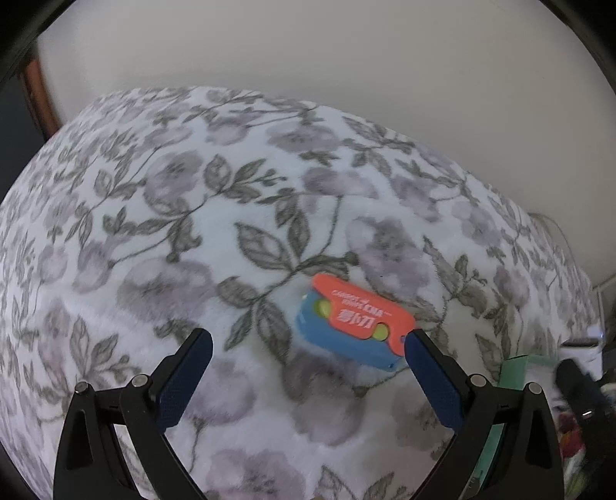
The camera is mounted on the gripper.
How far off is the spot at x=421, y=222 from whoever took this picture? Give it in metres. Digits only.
0.192
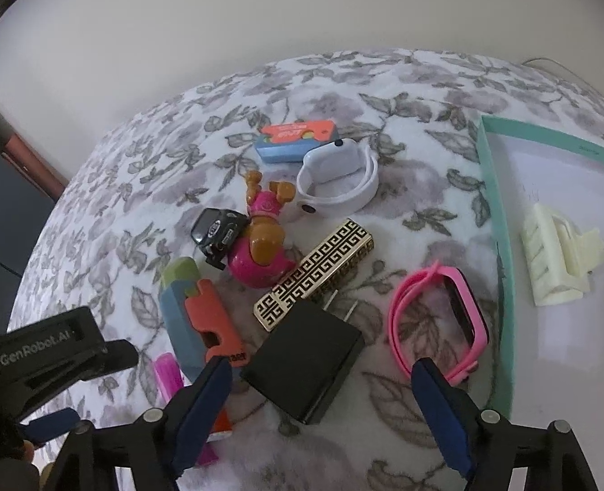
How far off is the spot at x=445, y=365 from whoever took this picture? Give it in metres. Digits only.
0.119
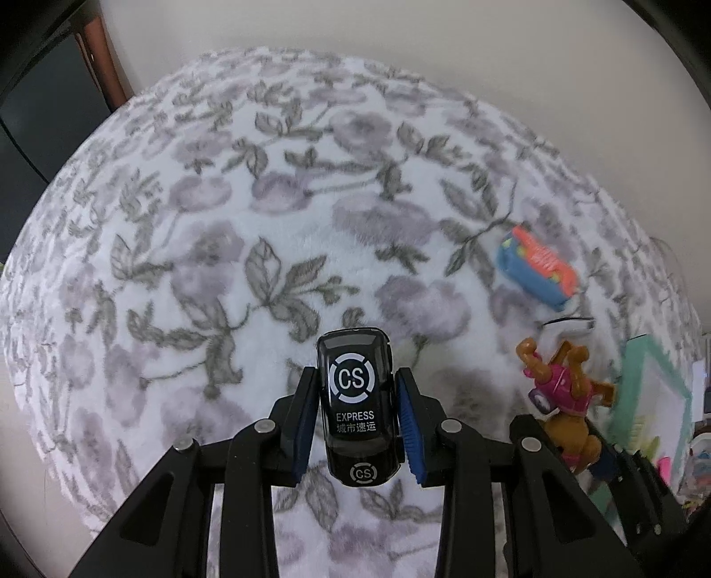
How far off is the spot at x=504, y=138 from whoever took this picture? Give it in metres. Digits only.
0.246
